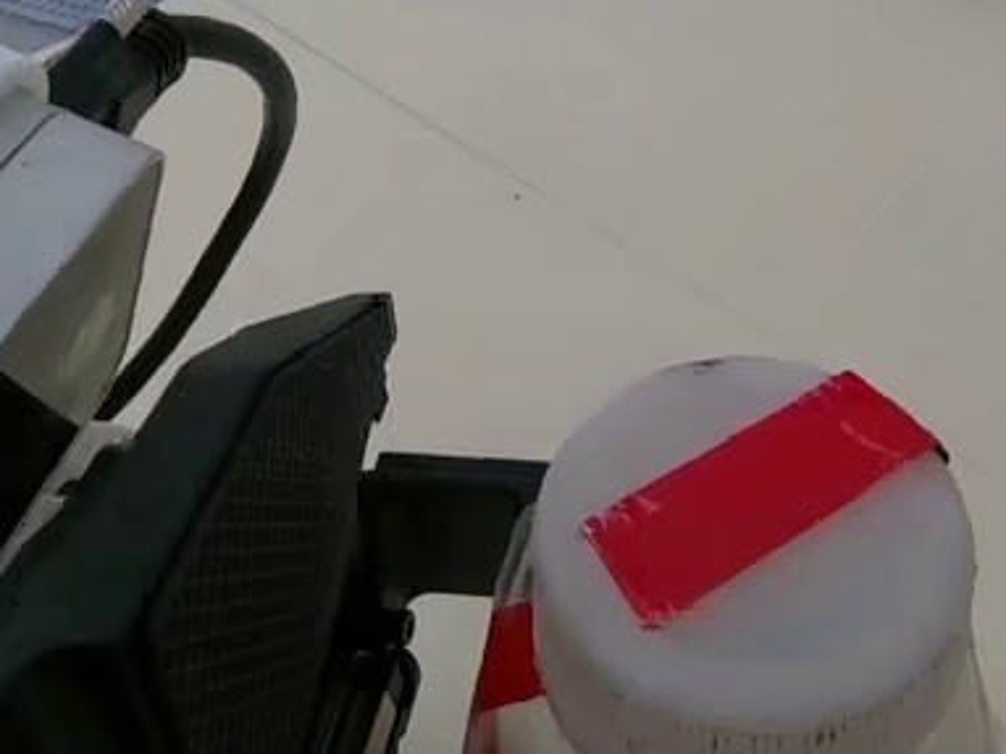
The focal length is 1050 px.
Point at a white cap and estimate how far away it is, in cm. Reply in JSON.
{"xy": [760, 715], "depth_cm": 7.4}
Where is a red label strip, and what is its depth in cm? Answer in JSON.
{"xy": [699, 524], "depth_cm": 8.6}
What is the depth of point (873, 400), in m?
0.10
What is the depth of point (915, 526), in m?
0.09
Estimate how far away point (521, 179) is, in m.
0.43
